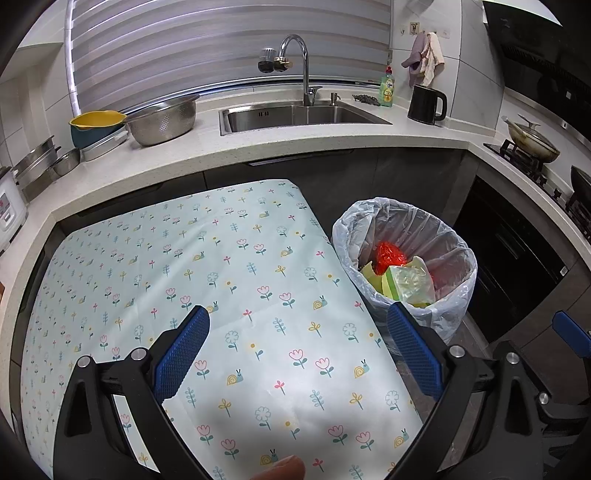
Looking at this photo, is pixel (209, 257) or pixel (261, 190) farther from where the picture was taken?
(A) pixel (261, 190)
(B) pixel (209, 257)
(A) pixel (261, 190)
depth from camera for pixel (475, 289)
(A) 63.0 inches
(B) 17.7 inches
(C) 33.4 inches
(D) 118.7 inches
(C) 33.4 inches
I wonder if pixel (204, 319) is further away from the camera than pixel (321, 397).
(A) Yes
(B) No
(B) No
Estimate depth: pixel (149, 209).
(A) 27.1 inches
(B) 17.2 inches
(B) 17.2 inches
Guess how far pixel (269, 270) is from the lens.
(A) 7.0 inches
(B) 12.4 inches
(B) 12.4 inches
